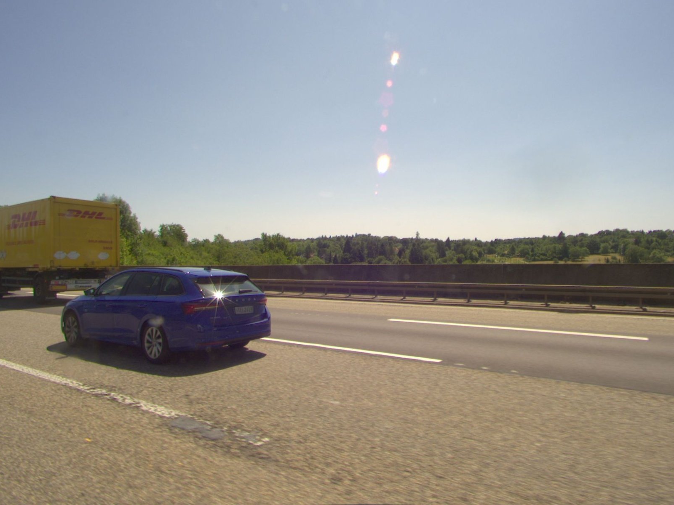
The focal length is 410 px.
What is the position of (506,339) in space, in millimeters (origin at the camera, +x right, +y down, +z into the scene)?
(3469, 1714, 8237)

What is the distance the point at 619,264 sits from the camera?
12.9m

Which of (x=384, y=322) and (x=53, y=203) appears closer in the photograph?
(x=384, y=322)

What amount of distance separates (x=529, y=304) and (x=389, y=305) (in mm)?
4912

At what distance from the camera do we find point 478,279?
15670 millimetres

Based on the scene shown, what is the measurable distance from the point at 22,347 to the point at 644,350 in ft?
37.1

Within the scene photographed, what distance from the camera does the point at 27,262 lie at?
58.6 ft

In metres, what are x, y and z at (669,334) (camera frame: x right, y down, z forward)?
(7.15, 1.70, 8.41)

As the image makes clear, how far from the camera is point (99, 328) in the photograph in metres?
7.44

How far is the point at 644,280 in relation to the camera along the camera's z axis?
41.1ft

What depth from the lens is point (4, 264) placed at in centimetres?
1939

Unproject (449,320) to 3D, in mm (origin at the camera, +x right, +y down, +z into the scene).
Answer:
(3122, 1801, 11200)

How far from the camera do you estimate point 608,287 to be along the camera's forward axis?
12.1 m

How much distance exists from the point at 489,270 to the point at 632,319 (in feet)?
17.2

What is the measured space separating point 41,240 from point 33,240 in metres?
0.78

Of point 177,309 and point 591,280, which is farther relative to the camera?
point 591,280

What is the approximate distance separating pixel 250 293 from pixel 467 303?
395 inches

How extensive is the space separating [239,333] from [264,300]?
0.71 metres

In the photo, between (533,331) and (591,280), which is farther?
(591,280)

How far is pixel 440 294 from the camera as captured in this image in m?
16.6

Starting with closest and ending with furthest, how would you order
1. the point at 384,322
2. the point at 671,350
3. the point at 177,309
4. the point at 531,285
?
the point at 177,309
the point at 671,350
the point at 384,322
the point at 531,285

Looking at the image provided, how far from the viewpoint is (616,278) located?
13.0 m

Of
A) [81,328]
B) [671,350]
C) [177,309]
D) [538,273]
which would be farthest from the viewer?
[538,273]
